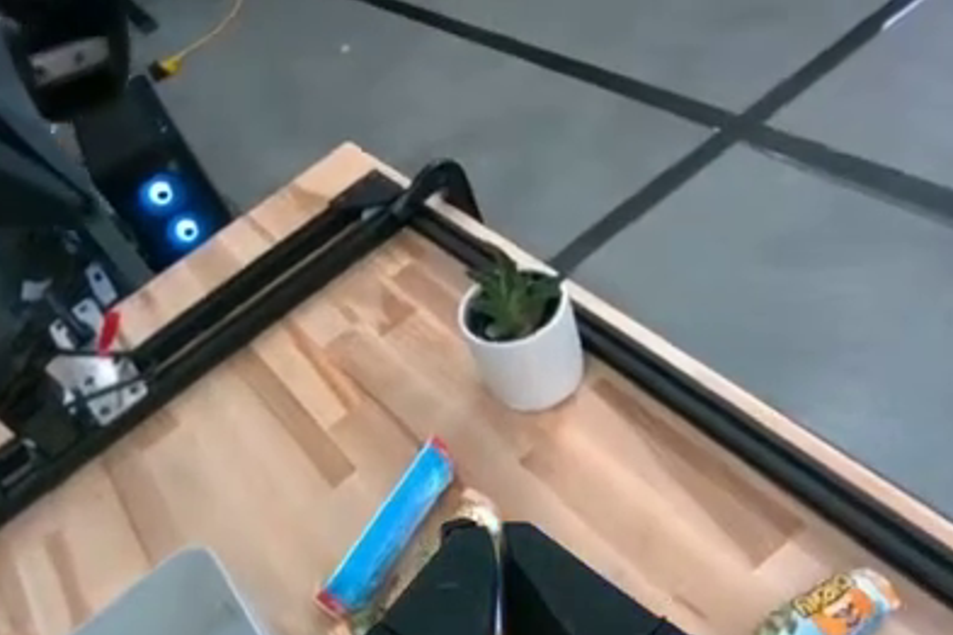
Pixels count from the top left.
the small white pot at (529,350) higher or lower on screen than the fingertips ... Higher.
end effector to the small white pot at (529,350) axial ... 0.41 meters.
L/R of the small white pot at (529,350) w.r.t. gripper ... Right.
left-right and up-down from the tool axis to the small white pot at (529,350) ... Right by 0.05 meters, down by 0.08 meters.
